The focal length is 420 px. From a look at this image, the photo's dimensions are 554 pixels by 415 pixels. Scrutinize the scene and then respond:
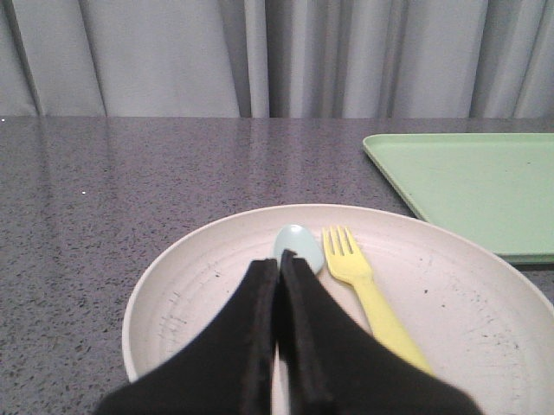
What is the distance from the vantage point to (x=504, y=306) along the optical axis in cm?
22.3

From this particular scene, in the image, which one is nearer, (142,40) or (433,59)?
(142,40)

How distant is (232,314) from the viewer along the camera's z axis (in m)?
0.087

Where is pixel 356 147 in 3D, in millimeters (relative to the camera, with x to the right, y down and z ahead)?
(94, -49, 506)

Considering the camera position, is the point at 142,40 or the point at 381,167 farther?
the point at 142,40

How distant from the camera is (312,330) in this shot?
79mm

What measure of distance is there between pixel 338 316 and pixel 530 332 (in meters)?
0.164

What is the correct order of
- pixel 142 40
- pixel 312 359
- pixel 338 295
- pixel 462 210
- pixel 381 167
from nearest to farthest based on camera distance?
1. pixel 312 359
2. pixel 338 295
3. pixel 462 210
4. pixel 381 167
5. pixel 142 40

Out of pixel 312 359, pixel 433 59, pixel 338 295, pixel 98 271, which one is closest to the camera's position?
pixel 312 359

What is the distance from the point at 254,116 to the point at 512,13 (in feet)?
1.292

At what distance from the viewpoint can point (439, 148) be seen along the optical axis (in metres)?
0.497

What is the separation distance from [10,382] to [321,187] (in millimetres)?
276

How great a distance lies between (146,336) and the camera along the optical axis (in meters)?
0.194

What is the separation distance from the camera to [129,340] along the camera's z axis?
6.91 inches

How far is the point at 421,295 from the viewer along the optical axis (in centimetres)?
24.8

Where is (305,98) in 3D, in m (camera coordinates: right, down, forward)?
(0.042, -0.133, 0.633)

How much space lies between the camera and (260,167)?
443 mm

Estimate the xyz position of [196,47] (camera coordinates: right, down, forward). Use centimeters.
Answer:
(-11.3, -19.5, 58.9)

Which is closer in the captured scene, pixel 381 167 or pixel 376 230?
pixel 376 230

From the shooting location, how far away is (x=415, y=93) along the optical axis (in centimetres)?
64.7

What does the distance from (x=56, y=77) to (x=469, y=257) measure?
0.573 m

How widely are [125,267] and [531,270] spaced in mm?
263

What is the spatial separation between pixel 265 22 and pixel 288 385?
56.9cm
